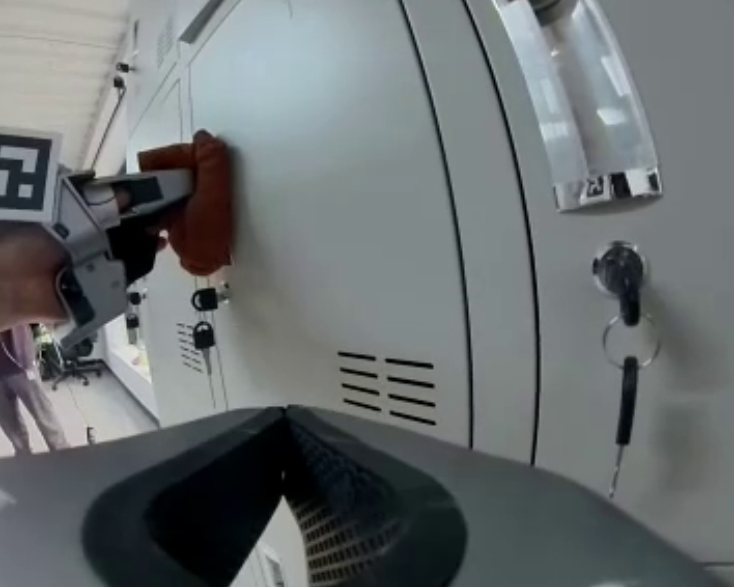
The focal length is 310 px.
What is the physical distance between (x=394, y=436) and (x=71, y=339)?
22.2 centimetres

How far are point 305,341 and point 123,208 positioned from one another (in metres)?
0.17

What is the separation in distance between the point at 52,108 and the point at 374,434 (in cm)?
366.7

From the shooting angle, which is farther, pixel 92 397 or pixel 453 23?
pixel 92 397

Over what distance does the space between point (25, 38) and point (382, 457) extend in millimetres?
2853

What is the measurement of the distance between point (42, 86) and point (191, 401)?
10.247 ft

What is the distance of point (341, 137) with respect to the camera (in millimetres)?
176

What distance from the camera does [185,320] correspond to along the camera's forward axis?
1.159ft

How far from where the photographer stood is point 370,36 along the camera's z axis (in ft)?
0.49

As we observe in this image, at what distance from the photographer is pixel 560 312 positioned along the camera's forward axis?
0.13 meters

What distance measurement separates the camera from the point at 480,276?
147mm

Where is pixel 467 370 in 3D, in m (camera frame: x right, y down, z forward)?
(0.050, 0.038, 0.158)

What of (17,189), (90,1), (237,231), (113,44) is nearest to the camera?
(17,189)

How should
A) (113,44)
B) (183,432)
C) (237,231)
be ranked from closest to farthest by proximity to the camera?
(183,432) < (237,231) < (113,44)

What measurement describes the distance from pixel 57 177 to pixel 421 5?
241 millimetres

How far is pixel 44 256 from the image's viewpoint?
0.435 ft

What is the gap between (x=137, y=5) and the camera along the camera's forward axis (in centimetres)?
37.4

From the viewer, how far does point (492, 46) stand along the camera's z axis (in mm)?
119

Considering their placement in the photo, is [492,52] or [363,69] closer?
[492,52]

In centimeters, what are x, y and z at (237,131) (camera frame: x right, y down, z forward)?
(-10.8, -14.1, 23.3)

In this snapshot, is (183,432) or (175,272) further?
(175,272)

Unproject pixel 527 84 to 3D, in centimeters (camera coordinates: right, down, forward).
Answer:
(7.4, -8.6, 11.6)

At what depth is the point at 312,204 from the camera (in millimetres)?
198
